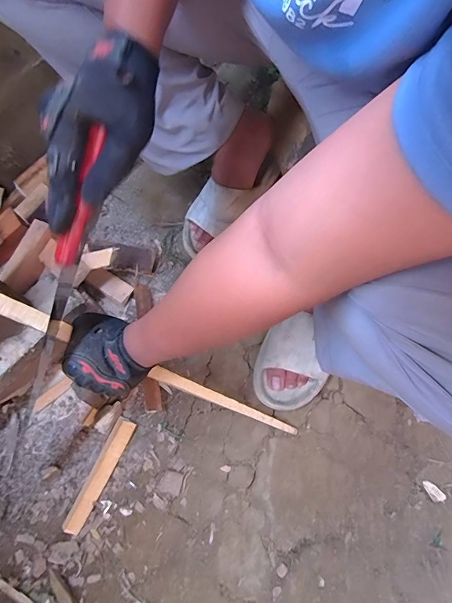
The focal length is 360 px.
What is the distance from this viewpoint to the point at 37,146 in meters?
0.683

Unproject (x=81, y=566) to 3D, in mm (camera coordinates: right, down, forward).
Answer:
(-219, 403, 541)

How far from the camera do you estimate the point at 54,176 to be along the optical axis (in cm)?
31.0

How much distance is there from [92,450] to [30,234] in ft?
1.243

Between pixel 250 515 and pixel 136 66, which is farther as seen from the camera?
pixel 250 515

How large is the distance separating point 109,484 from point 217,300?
1.467 feet

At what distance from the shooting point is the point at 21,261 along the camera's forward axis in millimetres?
602

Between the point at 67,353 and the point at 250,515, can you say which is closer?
the point at 67,353

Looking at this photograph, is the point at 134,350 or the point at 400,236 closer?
the point at 400,236

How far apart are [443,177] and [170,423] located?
55.2 centimetres

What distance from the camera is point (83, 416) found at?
24.14 inches

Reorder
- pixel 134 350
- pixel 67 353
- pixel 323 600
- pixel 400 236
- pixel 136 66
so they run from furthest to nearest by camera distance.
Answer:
1. pixel 323 600
2. pixel 67 353
3. pixel 134 350
4. pixel 136 66
5. pixel 400 236

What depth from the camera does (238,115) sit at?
0.579 meters

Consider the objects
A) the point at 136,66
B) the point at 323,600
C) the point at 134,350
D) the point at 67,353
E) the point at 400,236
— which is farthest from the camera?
the point at 323,600

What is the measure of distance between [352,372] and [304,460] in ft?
0.778

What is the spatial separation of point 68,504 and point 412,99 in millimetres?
668

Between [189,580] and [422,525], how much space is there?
36.5 centimetres

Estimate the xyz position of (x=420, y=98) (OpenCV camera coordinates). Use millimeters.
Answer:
(90, -94, 165)

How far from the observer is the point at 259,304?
276 mm

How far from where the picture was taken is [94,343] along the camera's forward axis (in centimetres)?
43.6

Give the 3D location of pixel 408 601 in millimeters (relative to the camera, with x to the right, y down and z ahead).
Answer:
(267, 441, 523)

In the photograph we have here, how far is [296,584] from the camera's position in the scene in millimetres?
529

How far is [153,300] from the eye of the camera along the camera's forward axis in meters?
0.680
